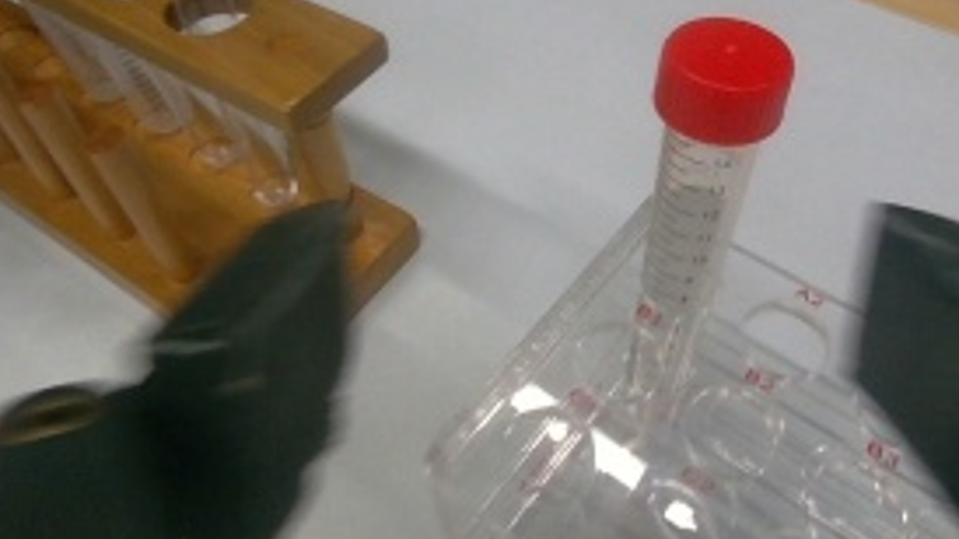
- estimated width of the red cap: 19 mm.
